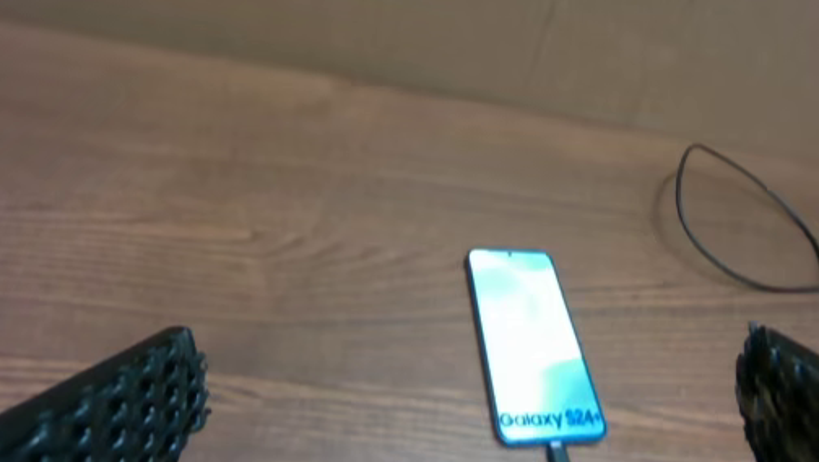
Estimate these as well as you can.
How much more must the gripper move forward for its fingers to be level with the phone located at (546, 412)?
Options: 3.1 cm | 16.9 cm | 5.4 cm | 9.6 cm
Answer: 16.9 cm
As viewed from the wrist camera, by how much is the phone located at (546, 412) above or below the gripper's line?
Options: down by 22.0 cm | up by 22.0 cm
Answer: down by 22.0 cm
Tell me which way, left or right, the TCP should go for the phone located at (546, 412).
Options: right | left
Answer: right
